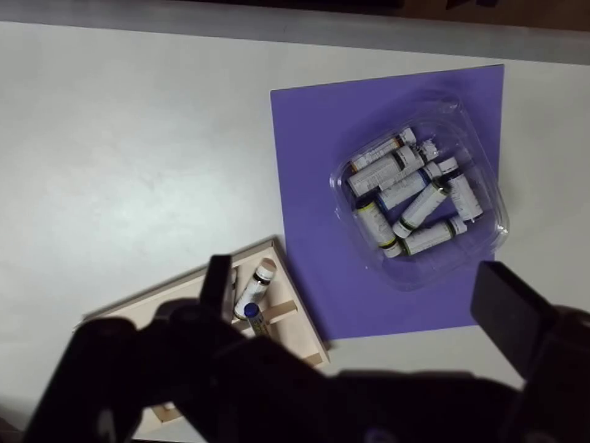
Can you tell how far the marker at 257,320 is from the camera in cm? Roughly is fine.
54 centimetres
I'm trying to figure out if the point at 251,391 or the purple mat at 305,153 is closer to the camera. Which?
the point at 251,391
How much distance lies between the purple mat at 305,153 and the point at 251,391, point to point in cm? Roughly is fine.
46 centimetres
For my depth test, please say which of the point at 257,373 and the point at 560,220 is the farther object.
the point at 560,220
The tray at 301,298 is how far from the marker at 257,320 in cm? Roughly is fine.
8 centimetres
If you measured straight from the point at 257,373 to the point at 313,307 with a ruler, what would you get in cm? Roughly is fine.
52 centimetres
